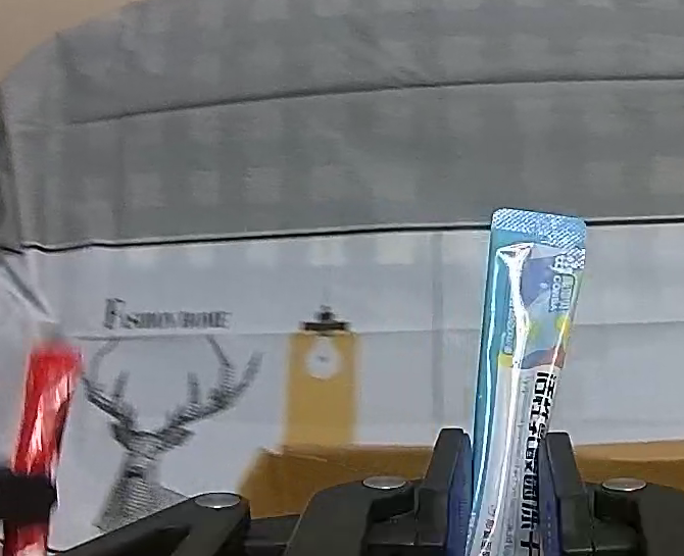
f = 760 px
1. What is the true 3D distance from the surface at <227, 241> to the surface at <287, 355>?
12.7cm.
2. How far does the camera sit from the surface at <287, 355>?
66.7cm.
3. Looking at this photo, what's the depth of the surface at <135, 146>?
74.3cm.
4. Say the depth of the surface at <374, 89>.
68.1cm.
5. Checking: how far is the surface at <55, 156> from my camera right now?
76.6cm.
